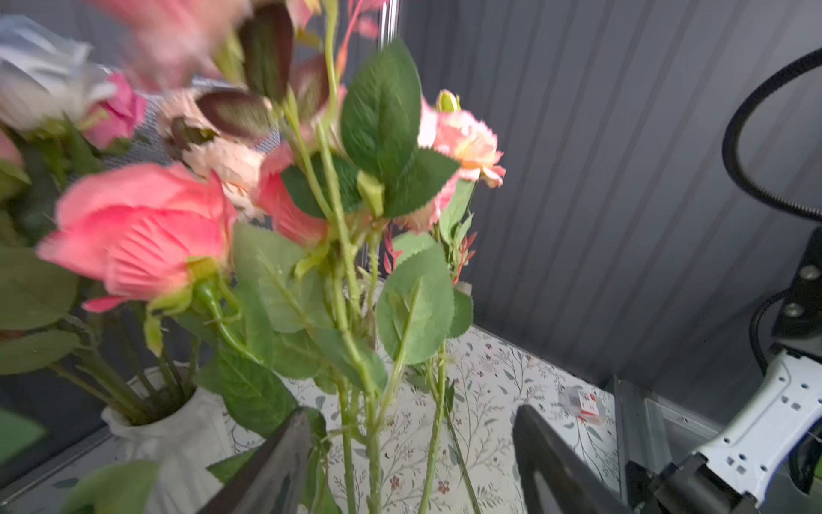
### To group a napkin with the white vase, which side of the photo, right or left, should it be placed on?
a) right b) left
b

### Drag the white vase horizontally toward the nearest side edge of the frame. Which of its sides is at the back, left or right?
a) right b) left
a

